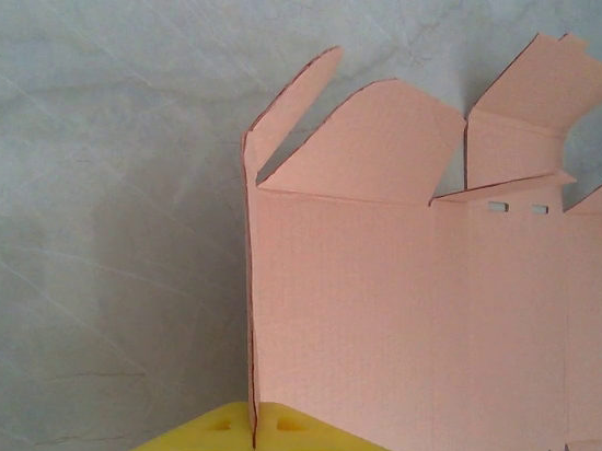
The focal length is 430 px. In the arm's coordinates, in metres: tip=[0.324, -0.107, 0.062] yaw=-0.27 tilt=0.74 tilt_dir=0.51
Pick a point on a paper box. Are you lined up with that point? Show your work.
Paper box: at (400, 330)
Going straight down, the gripper lands at: (173, 386)
Offset right in the picture ~ 0.092 m
Offset up in the picture ~ 0.012 m
Picture right, in the arm's axes = (cos(yaw), sin(yaw)) = (cos(-0.27), sin(-0.27)) = (0.964, -0.267)
Picture up, in the arm's axes = (-sin(yaw), cos(yaw)) = (0.267, 0.964)
Move = offset right * picture right + offset up * picture up = 0.092 * (0.964, -0.267) + 0.012 * (0.267, 0.964) = (0.092, -0.013) m
New position = tip + move = (0.324, -0.107) + (0.092, -0.013) = (0.416, -0.120) m
Length of the move = sqrt(0.092**2 + (-0.013)**2) = 0.093 m
Lined up (within 0.02 m)? 0.093 >= 0.02, so no
